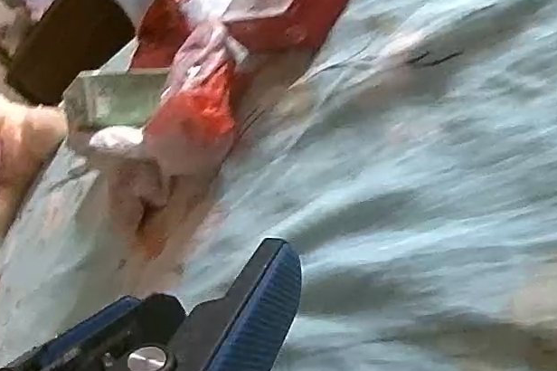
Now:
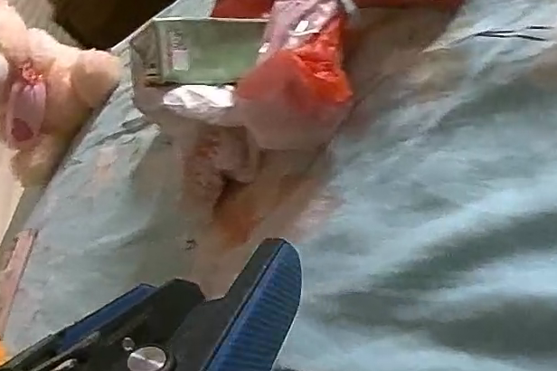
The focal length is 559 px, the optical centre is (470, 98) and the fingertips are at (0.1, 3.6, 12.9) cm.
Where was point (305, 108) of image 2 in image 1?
[198, 140]
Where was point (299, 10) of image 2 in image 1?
[194, 59]
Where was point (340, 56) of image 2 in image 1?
[228, 95]
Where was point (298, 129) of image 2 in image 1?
[195, 157]
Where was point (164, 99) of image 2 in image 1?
[90, 141]
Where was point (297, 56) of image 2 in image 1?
[190, 97]
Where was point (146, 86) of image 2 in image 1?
[77, 131]
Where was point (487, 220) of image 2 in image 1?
[320, 213]
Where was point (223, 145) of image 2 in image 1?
[141, 175]
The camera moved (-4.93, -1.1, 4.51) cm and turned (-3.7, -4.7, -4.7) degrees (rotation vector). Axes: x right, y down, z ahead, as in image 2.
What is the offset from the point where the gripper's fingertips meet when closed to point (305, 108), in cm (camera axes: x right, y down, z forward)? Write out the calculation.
In image 1: (198, 140)
Lens distortion: too large to triangulate
Estimated depth ≈ 22.7 cm
Right of the camera ≈ -6.9 cm
Down from the camera ≈ 0.4 cm
From the fingertips = (right, down, depth) - fingertips = (-6.9, 0.4, 22.7) - (0.1, 3.6, 12.9) = (-7.0, -3.2, 9.8) cm
If I closed now, would that point be between the fingertips? no
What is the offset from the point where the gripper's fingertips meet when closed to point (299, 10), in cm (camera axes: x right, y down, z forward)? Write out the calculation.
In image 1: (194, 59)
Lens distortion: too large to triangulate
Estimated depth ≈ 25.3 cm
Right of the camera ≈ -8.1 cm
Down from the camera ≈ -4.2 cm
From the fingertips = (right, down, depth) - fingertips = (-8.1, -4.2, 25.3) - (0.1, 3.6, 12.9) = (-8.2, -7.8, 12.4) cm
If I closed now, would that point be between the fingertips? no
